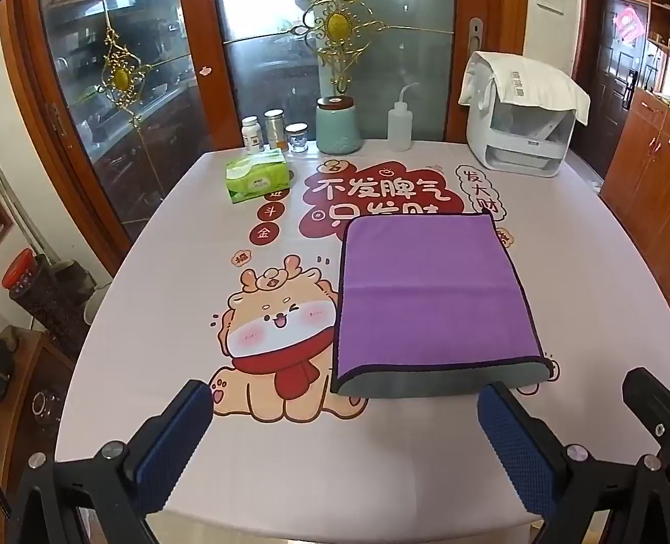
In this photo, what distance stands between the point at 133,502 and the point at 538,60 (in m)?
1.025

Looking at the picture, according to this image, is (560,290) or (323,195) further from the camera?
(323,195)

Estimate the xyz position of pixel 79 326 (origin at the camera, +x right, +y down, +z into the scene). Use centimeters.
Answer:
(-124.5, 23.8, 114.3)

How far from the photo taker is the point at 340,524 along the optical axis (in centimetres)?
25.5

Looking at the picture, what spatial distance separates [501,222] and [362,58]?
55.0cm

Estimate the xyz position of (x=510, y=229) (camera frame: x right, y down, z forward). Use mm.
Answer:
(343, -89, 548)

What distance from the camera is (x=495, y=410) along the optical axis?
92 millimetres

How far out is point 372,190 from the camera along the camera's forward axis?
650 millimetres

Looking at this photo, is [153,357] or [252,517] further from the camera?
[153,357]

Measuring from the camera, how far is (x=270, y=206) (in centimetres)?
63.4

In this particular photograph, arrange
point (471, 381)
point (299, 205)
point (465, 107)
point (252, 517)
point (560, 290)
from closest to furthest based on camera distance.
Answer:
point (252, 517), point (471, 381), point (560, 290), point (299, 205), point (465, 107)

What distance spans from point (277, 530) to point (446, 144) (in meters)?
0.923

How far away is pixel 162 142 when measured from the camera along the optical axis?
0.909 m

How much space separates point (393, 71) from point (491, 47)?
28.3 centimetres

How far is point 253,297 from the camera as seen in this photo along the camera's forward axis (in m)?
0.473

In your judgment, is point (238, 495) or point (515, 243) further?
point (515, 243)

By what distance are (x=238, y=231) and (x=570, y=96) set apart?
31.80 inches

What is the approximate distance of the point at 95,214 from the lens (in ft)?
3.490

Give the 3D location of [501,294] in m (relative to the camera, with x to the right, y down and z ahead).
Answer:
(0.259, 0.031, 0.441)

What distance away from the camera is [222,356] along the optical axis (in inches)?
15.97

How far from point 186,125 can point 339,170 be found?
581mm

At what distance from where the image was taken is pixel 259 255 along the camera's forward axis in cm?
53.5

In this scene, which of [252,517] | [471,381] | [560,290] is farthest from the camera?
[560,290]
